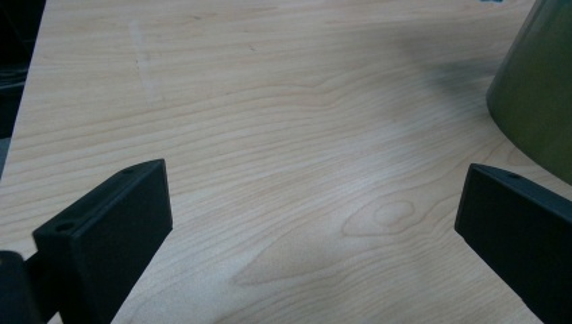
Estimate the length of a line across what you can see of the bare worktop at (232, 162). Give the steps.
Real size ~ 31.9 cm
Edge pixels: (7, 162), (533, 162)
Size in the image = 533 - 7 = 526 px
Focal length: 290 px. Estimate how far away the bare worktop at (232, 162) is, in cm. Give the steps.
Depth = focal length * real size / size in the image = 290 * 31.9 / 526 = 17.6 cm
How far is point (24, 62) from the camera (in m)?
1.155
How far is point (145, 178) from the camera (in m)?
0.078
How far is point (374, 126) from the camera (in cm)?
20.3
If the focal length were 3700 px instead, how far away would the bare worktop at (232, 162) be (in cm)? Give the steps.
Depth = focal length * real size / size in the image = 3700 * 31.9 / 526 = 224.4 cm
